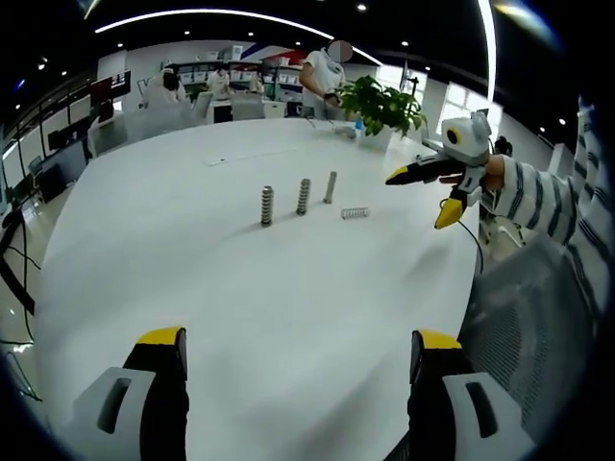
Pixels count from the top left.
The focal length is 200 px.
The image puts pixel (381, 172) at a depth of 0.560m.
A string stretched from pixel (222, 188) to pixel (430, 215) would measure 0.452m.
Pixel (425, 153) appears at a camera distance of 1.168m.
